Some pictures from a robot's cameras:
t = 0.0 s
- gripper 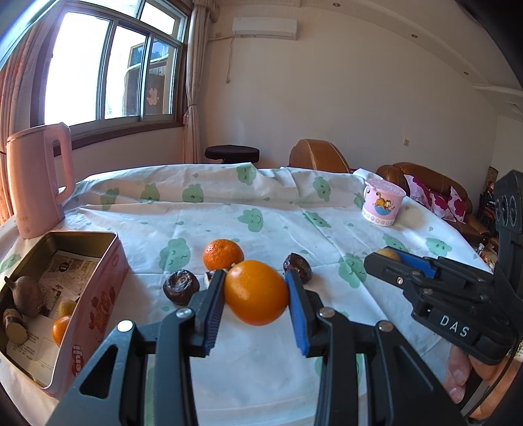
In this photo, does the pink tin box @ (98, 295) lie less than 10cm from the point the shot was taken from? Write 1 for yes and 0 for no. 0
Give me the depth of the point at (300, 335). Maybe 7.3cm.
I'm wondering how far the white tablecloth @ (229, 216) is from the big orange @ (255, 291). Looks like 26.1cm.
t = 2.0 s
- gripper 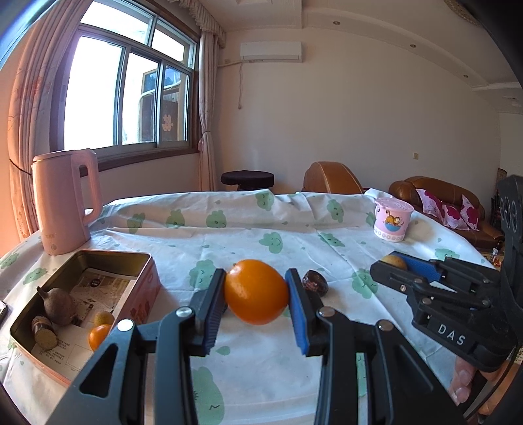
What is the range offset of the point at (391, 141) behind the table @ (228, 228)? It's 162.3cm farther away.
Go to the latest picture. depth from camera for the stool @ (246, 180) Depth: 206.7cm.
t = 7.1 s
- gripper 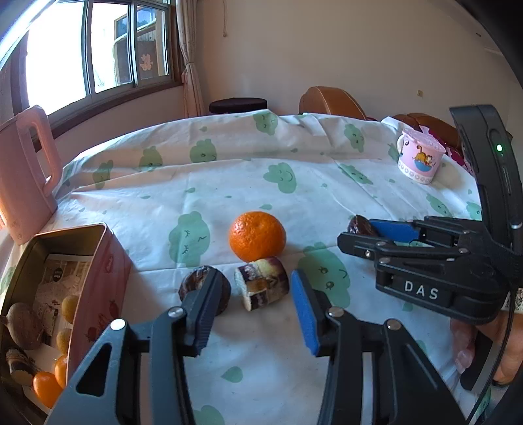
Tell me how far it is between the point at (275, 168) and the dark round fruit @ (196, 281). They're about 20.8cm apart.
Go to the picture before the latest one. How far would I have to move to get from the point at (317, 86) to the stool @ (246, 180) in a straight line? About 154.7cm.
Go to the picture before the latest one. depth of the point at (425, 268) 12.6cm.
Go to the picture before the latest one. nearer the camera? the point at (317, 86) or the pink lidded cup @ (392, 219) It's the pink lidded cup @ (392, 219).
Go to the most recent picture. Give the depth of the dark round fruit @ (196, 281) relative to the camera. It's 13.1cm away.
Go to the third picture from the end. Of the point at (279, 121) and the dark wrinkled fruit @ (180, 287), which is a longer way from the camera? The point at (279, 121) is deeper.
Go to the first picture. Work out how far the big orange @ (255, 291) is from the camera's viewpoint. 9.8cm, roughly.
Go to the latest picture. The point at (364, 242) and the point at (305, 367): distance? Best guess: 9.9cm.
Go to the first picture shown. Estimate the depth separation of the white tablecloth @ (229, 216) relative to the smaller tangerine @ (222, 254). Around 13.6cm deeper.
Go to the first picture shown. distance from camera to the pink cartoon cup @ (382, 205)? Its depth is about 36.3cm.
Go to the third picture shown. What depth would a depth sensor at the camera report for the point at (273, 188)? Estimated at 25.0cm.
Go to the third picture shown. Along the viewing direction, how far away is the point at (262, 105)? That's 171.8cm.
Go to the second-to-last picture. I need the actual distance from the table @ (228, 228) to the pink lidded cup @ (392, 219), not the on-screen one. Approximately 36.4cm.
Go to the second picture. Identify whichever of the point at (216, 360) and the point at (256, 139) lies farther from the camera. the point at (256, 139)
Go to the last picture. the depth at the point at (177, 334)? I'd estimate 6.3cm.
